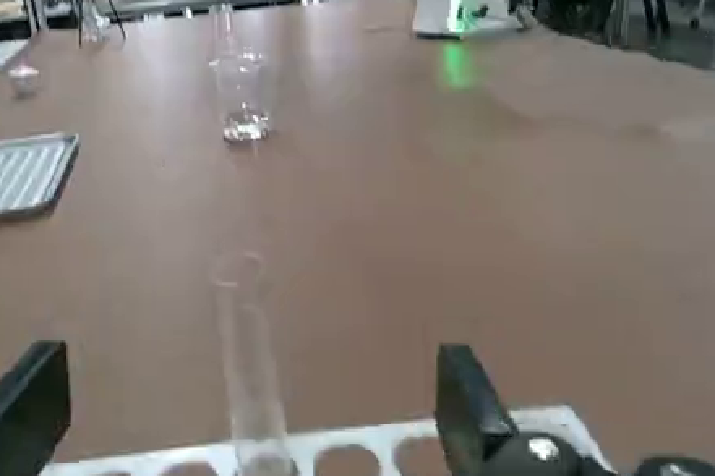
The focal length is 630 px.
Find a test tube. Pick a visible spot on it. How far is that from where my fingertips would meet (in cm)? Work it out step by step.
Where the fingertips would meet: pixel (256, 351), depth ≈ 15.6 cm
Test tube: pixel (244, 318), depth ≈ 19.0 cm
Forward = object depth - fingertip depth = 19.0 - 15.6 = 3.4 cm
Right of the fingertips ≈ -0.6 cm
Down from the fingertips ≈ 0.1 cm
Straight-line distance = √(forward² + right² + down²) = √(3.4² + (-0.6)² + 0.1²) = 3.5 cm
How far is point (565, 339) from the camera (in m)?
0.411
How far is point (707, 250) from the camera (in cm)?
49.0
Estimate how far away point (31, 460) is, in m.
0.121
